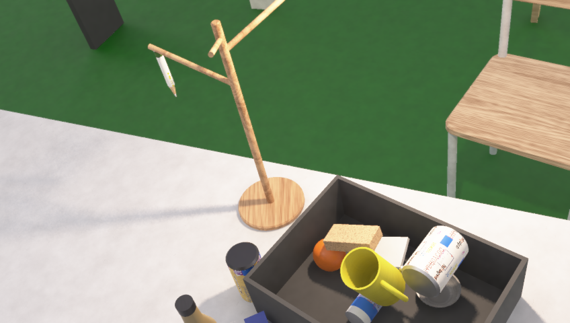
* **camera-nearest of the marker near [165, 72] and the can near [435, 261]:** the can
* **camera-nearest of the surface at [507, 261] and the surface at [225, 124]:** the surface at [507, 261]
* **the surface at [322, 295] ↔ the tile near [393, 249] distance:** 16.5 cm
